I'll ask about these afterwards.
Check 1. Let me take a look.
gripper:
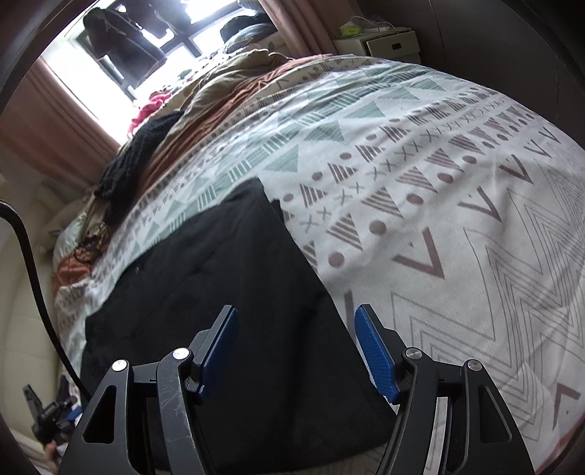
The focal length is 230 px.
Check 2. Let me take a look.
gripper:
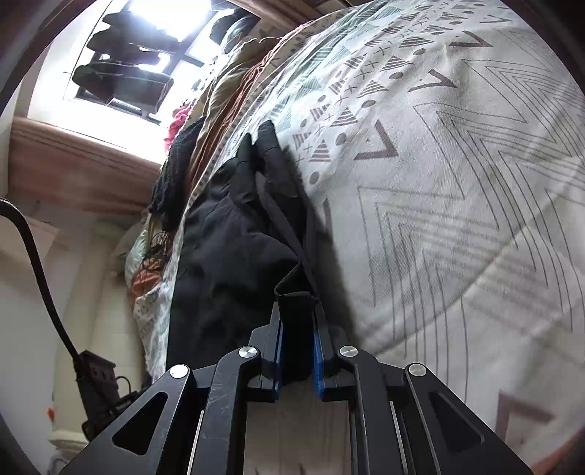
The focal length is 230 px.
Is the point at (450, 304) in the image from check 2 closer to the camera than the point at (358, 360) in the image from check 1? yes
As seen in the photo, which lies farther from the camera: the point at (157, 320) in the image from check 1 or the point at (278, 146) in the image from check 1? the point at (278, 146) in the image from check 1
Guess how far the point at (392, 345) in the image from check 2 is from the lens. 0.110 meters
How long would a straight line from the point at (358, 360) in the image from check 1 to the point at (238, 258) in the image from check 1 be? 0.155 meters
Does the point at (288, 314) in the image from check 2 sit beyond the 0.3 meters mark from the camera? no
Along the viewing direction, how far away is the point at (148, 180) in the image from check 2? 1.386 meters
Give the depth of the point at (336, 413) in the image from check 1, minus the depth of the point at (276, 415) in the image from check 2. -0.040 meters
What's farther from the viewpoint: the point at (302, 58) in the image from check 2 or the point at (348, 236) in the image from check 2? the point at (302, 58) in the image from check 2
